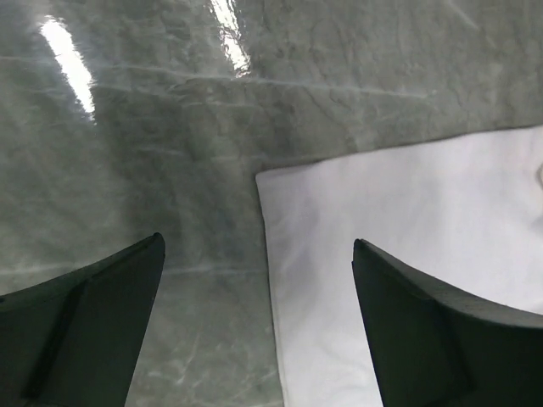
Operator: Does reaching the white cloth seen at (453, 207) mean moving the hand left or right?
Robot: It's right for the white cloth seen at (453, 207).
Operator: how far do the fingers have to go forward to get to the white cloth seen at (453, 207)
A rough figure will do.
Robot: 2 inches or so.
